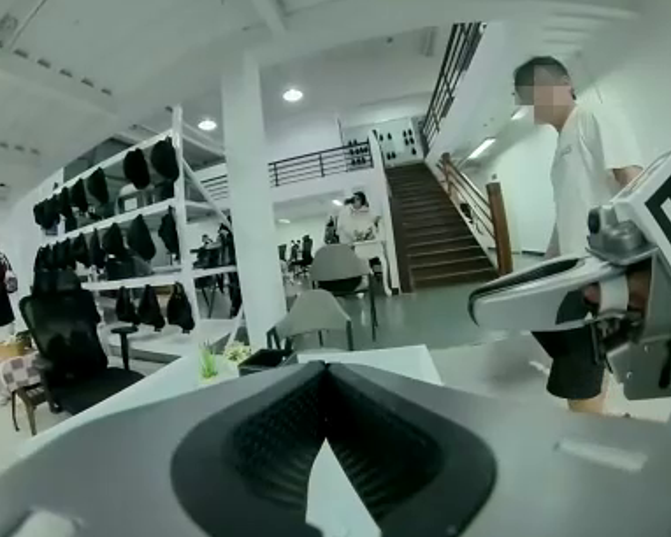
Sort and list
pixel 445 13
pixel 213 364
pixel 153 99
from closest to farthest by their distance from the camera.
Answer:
pixel 213 364 → pixel 445 13 → pixel 153 99

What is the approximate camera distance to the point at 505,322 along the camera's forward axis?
17.1cm

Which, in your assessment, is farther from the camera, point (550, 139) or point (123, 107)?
point (550, 139)

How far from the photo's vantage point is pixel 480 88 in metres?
2.648

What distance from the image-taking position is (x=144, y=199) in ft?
4.743

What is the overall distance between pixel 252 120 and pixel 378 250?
2.205 m

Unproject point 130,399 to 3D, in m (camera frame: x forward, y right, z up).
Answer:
(0.539, -0.507, -0.345)

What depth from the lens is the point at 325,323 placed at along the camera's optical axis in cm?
164.3

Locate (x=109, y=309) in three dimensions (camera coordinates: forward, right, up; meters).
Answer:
(1.611, -1.670, -0.351)

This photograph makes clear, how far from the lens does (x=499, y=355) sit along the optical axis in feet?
5.408

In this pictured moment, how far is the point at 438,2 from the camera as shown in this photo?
1227mm

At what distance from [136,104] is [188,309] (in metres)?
2.138

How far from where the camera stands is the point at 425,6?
1251 mm

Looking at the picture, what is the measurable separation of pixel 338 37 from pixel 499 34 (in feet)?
5.398

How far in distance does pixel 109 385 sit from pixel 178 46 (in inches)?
98.21

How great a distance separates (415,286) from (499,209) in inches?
59.00

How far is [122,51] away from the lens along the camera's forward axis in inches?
51.24

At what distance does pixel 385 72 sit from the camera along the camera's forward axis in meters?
5.193

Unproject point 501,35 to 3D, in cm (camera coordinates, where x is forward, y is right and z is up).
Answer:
(170.4, 159.8, 211.5)

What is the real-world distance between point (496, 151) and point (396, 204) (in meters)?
2.793

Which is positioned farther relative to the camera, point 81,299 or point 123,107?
point 123,107

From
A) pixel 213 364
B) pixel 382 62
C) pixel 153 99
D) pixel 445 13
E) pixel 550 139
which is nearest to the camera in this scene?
pixel 213 364

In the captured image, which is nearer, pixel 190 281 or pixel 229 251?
pixel 190 281
